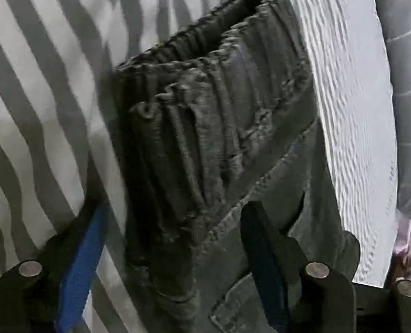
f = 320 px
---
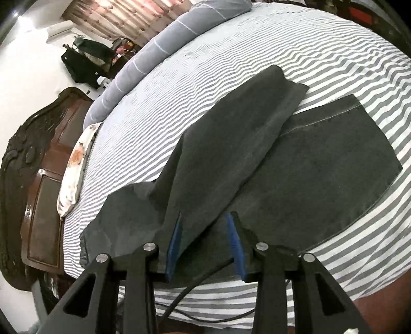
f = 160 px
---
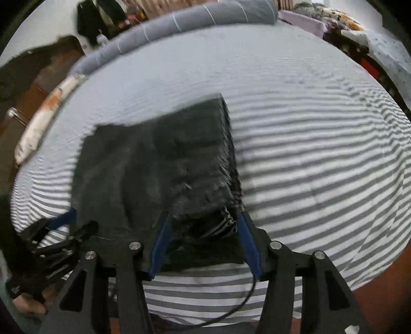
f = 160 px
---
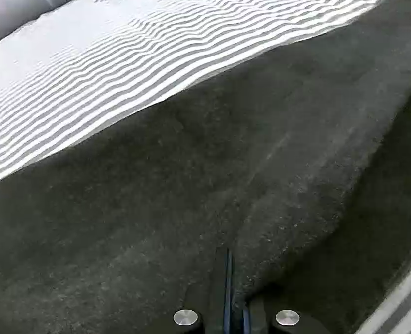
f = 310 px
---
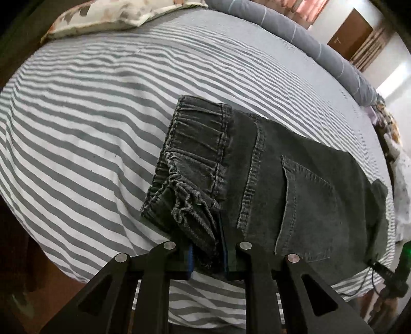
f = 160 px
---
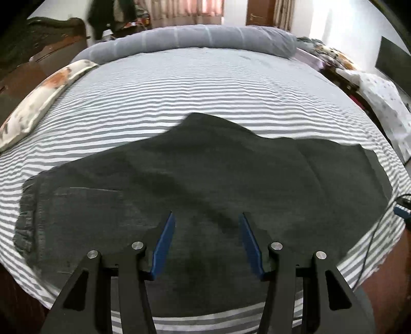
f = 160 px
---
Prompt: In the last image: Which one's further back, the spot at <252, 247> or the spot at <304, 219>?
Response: The spot at <304, 219>.

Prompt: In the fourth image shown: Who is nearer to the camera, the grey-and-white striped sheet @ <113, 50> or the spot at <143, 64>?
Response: The spot at <143, 64>.

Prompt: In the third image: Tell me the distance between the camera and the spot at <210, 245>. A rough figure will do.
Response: 14 cm.

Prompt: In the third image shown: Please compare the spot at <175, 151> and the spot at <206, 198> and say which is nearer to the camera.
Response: The spot at <206, 198>.

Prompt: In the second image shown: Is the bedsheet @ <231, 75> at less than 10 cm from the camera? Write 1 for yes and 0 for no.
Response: 0

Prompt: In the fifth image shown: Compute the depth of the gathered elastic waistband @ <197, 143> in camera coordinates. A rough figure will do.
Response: 13 cm.

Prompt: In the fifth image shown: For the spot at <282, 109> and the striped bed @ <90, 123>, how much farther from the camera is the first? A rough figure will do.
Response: 10 cm.

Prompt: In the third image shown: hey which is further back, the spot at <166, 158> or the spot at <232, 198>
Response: The spot at <166, 158>.

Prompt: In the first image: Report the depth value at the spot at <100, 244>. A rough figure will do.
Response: 11 cm.

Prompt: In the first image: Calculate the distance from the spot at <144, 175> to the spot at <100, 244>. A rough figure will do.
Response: 3 cm.

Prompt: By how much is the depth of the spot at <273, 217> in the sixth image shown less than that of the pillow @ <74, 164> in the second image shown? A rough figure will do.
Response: 56 cm.

